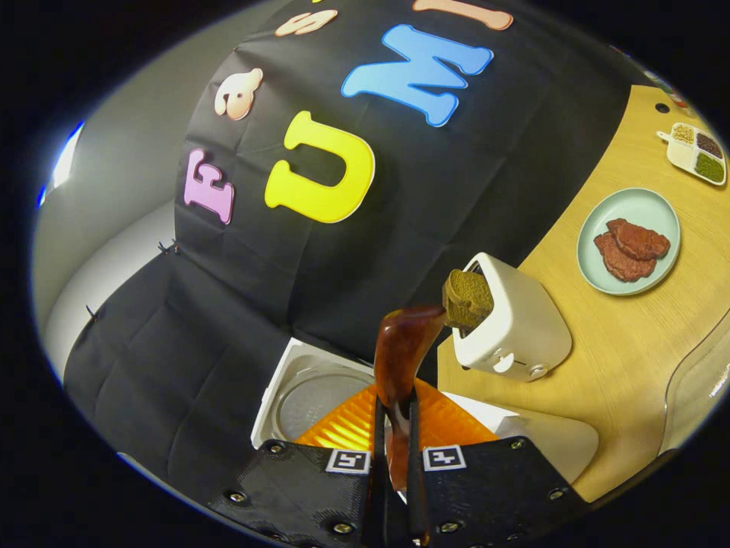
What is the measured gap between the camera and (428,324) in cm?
8.8

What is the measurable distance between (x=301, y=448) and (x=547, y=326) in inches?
13.69

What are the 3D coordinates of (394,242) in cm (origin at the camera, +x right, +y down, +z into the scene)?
(8.3, -10.2, 68.7)

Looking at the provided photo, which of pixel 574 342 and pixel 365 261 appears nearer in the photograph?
pixel 574 342

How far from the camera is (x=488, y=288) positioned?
366 millimetres

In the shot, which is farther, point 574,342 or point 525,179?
point 525,179

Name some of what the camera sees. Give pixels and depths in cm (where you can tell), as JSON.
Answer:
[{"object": "spoon", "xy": [403, 346], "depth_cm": 9.2}, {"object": "clear rice container", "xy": [715, 373]}, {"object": "cooker lid", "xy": [306, 392], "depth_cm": 31.1}, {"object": "white toaster", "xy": [517, 331], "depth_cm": 25.1}, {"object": "wooden table", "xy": [620, 335]}, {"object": "bread slice", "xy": [468, 297], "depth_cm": 35.0}]

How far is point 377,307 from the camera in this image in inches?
32.21

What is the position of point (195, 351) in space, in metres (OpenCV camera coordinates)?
(-0.696, 0.341, 0.752)

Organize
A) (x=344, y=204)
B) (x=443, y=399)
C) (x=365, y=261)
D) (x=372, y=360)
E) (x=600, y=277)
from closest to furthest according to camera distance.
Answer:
(x=443, y=399) → (x=600, y=277) → (x=344, y=204) → (x=365, y=261) → (x=372, y=360)

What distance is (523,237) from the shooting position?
1.831 ft

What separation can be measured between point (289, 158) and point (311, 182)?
0.121 metres

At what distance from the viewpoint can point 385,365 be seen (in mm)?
98

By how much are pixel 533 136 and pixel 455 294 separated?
1.671ft

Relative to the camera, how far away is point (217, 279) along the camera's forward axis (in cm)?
103.8

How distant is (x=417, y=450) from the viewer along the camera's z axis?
66mm

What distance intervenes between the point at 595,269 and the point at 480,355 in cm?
27.8

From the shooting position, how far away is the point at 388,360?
0.096 metres
